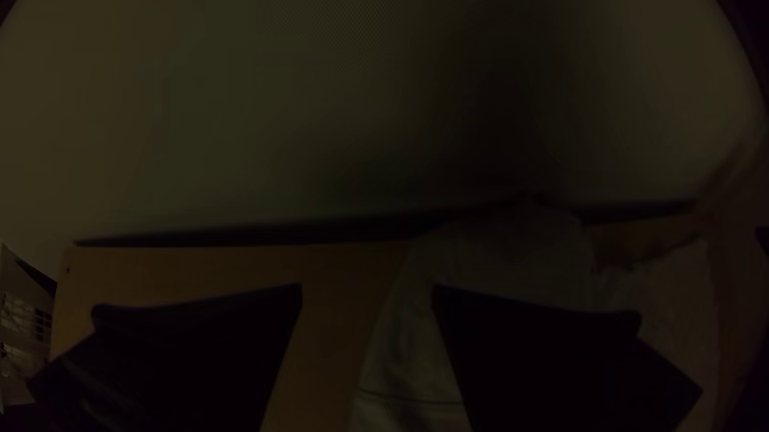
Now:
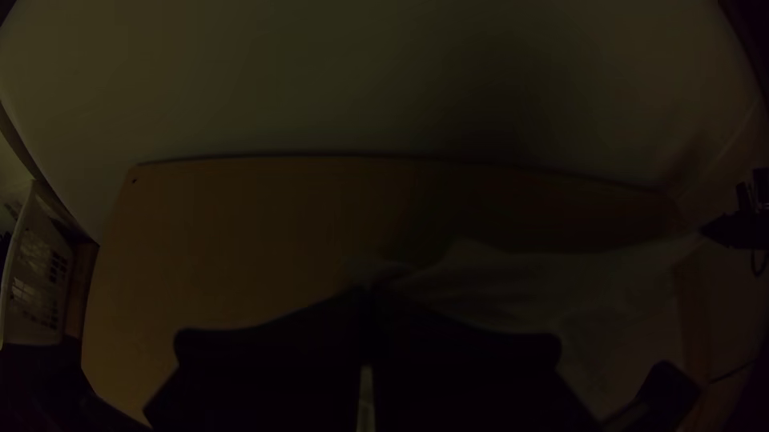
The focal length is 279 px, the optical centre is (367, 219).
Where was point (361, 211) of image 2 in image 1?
[345, 330]
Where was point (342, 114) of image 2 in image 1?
[299, 169]
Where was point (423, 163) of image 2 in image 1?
[440, 229]
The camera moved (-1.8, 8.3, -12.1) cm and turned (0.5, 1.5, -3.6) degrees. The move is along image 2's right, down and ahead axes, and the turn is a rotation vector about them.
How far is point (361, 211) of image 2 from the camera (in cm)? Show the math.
Same point in image 1: (345, 330)
Lens distortion: too large to triangulate
Depth by eye ≈ 29.4 cm
